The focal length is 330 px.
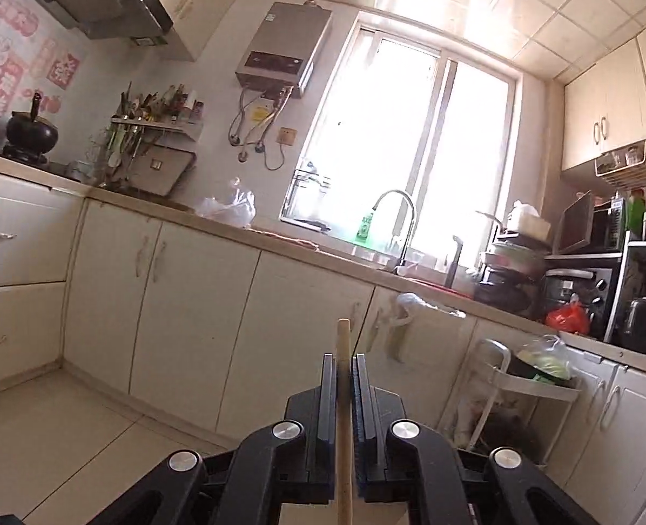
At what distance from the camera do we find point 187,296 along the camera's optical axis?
1.032m

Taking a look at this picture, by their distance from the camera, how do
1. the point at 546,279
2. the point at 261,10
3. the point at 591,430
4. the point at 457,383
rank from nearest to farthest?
1. the point at 591,430
2. the point at 457,383
3. the point at 546,279
4. the point at 261,10

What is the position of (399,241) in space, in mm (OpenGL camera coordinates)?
(376, 105, -1613)

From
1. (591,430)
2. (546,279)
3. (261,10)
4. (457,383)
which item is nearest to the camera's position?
(591,430)

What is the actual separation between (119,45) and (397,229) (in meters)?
1.883

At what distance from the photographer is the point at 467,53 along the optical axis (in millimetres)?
1659

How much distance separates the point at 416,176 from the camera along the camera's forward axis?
165.9 centimetres

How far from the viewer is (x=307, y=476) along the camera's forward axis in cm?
6.7

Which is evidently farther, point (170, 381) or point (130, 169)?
point (130, 169)

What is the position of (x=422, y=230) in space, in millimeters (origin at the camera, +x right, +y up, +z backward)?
(509, 166, -1660)

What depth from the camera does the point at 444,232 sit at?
5.443ft

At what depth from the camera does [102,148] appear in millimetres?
1406

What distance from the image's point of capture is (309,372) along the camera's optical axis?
3.361 feet

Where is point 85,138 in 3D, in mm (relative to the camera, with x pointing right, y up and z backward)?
(-1300, 696, -1385)

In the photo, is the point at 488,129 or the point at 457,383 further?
the point at 488,129

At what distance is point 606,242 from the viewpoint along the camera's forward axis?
1065 millimetres

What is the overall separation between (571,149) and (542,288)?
827mm

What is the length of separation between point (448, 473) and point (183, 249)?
43.08 inches

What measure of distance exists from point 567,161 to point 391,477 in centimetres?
200.8

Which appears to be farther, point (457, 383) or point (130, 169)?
point (130, 169)

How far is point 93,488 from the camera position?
1.945 ft

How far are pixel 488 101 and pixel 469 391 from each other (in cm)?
168.4

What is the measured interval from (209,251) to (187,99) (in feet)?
3.161
